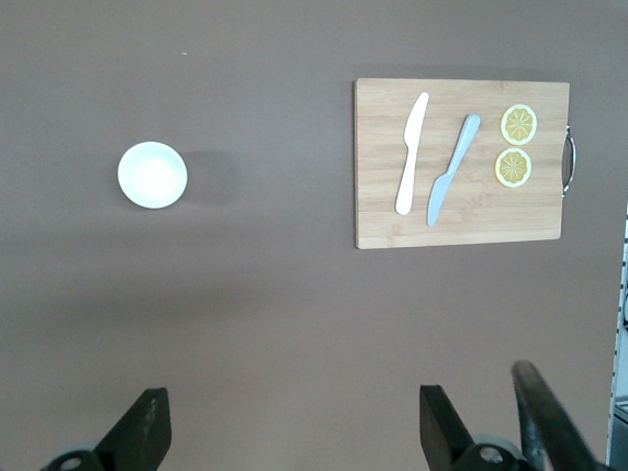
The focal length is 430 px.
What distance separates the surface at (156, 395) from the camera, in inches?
Somewhere near 5.7 in.
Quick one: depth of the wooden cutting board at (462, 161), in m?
I'd say 0.630 m.
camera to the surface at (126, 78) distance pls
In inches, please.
Estimated at 21.8 in.
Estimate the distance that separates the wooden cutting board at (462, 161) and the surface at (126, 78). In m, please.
roughly 0.481 m
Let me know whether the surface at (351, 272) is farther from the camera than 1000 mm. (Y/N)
N.
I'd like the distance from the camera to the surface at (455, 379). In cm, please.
68.4 cm or so.
